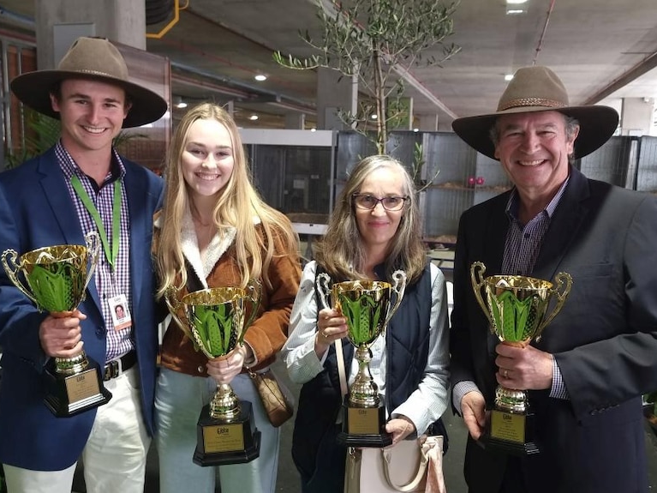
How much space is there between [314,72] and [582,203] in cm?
1187

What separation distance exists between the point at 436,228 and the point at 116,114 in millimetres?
5408

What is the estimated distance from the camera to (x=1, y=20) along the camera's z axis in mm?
8132

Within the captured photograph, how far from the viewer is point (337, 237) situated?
167cm

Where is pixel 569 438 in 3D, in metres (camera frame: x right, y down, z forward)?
(0.58, 0.46, 1.37)

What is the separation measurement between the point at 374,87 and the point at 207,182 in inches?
61.4

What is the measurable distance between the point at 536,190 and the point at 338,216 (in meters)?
0.56

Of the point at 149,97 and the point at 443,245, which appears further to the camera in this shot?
the point at 443,245

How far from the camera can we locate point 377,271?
164 cm

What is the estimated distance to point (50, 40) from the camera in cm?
379

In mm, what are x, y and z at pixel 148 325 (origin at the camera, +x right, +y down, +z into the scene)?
(-528, 231, 1654)

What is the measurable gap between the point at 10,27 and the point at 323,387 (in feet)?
31.0

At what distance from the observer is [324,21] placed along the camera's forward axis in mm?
2742

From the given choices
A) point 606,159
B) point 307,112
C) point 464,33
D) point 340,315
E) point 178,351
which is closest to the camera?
point 340,315

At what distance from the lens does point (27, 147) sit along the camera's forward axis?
3.77m

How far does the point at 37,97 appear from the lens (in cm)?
176

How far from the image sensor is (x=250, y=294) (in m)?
1.53

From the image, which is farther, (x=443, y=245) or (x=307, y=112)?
(x=307, y=112)

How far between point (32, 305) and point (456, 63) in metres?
10.4

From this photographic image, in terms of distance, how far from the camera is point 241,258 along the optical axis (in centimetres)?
164

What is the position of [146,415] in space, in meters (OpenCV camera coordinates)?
(-0.54, 0.50, 1.68)

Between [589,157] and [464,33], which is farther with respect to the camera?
[464,33]

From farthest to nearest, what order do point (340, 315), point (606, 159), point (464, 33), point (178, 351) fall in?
point (464, 33) > point (606, 159) > point (178, 351) > point (340, 315)
